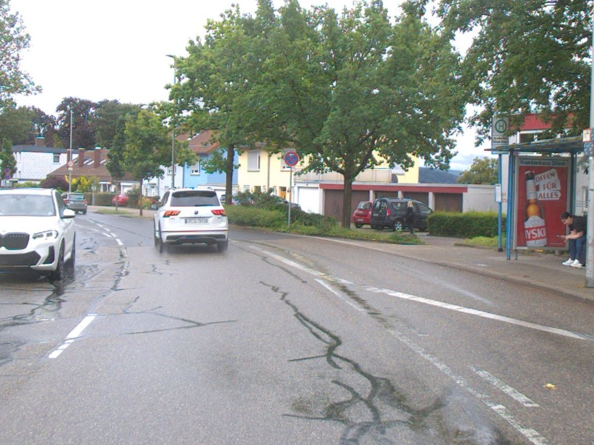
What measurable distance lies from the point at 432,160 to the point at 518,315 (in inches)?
922

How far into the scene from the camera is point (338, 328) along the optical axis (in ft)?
31.1

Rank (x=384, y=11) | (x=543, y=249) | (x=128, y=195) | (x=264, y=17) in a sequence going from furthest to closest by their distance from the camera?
(x=128, y=195), (x=264, y=17), (x=384, y=11), (x=543, y=249)

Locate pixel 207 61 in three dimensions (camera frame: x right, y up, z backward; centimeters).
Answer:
(-433, 747, -4048)

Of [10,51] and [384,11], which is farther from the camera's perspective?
[10,51]

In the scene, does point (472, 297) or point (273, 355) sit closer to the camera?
point (273, 355)

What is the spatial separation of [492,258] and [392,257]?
8.23ft

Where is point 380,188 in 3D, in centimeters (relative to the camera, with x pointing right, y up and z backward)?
(508, 201, -5148)

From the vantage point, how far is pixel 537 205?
740 inches

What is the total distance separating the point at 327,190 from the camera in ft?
186

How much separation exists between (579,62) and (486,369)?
1561 centimetres

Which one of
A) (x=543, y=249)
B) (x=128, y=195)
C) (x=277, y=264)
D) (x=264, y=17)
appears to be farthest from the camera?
(x=128, y=195)

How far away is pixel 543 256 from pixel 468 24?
5244 millimetres

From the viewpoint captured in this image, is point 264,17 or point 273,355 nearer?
point 273,355

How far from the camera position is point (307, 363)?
774cm

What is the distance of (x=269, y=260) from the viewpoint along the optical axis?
19231 mm

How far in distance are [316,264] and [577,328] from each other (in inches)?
354

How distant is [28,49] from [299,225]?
84.8ft

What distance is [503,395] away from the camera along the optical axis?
6466mm

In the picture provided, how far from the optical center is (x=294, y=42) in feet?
111

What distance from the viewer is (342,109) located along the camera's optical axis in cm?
3070

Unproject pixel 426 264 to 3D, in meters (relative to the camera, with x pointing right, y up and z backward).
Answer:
(2.73, -0.83, -17.79)

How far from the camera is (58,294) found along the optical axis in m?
15.4
